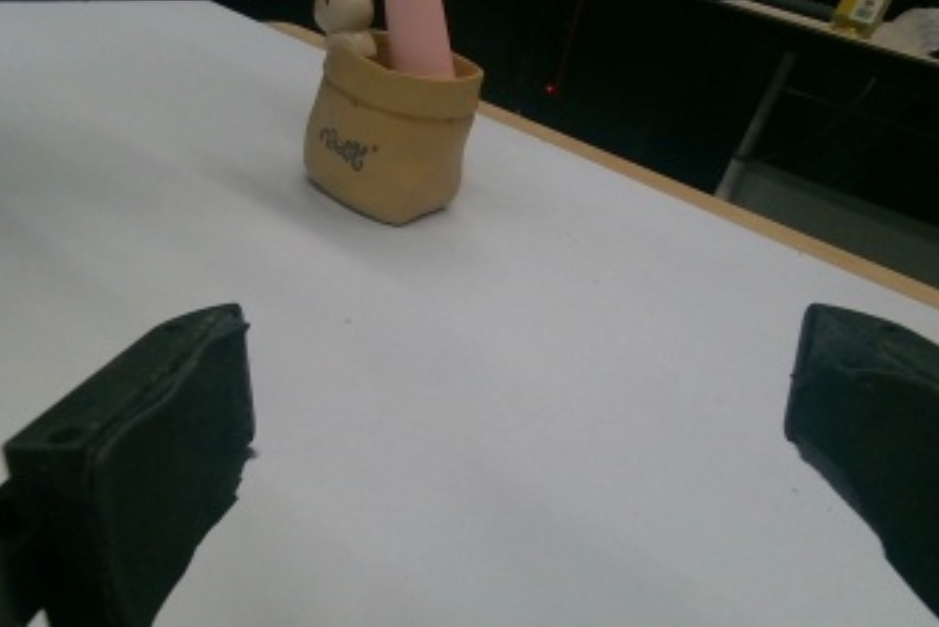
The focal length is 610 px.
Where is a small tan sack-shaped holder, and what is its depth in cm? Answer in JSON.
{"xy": [392, 116], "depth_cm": 28.2}
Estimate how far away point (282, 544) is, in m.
0.16
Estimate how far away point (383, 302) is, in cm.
25.6
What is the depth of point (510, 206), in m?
0.36
